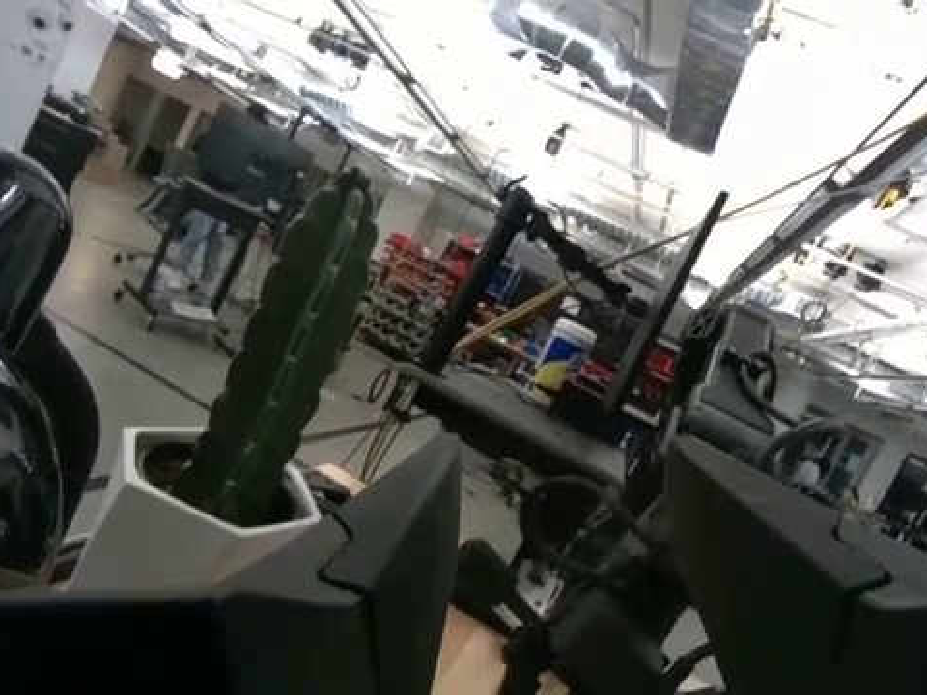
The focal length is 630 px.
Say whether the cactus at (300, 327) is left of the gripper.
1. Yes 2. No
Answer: 1
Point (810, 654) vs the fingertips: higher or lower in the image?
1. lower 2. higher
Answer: 1
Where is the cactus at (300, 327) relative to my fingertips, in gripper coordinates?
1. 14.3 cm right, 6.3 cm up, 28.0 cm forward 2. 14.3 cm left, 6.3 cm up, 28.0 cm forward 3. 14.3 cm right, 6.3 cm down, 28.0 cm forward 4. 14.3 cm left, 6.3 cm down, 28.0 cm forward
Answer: 4
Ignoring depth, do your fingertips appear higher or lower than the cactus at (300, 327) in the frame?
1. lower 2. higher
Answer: 1
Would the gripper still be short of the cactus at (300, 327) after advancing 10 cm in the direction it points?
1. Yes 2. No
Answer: 1
